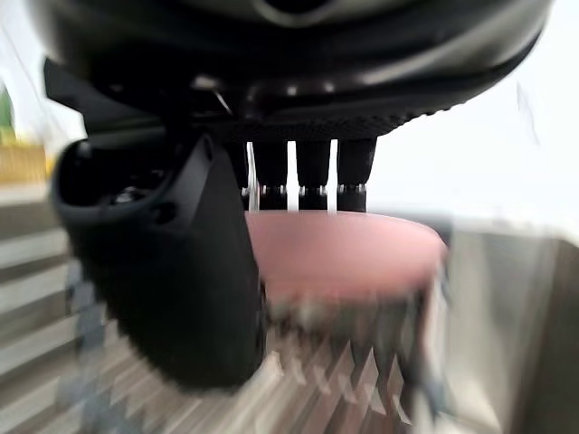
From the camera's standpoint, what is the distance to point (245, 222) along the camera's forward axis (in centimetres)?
6.9

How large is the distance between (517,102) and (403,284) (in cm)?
34.0

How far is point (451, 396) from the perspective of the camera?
8.56 inches

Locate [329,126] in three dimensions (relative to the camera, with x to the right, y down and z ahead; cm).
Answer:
(1.0, -2.7, 7.6)

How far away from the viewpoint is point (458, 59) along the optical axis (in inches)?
1.87

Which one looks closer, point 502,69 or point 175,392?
point 502,69

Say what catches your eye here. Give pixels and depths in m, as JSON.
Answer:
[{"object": "cup", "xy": [361, 253], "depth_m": 0.082}]

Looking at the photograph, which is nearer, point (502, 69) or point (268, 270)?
point (502, 69)

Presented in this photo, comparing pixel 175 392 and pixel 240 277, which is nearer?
pixel 240 277

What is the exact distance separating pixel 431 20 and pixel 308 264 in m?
0.06

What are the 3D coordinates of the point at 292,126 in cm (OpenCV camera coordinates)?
(-0.1, -2.6, 7.5)

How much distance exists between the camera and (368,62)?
49mm

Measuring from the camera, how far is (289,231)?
0.08 m

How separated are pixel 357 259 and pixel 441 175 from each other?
1.048 ft

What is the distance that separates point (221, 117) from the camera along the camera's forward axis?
0.06m

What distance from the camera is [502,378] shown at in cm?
18.8

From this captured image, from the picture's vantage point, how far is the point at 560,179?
0.963 ft

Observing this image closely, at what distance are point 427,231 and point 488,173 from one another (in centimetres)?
31.3
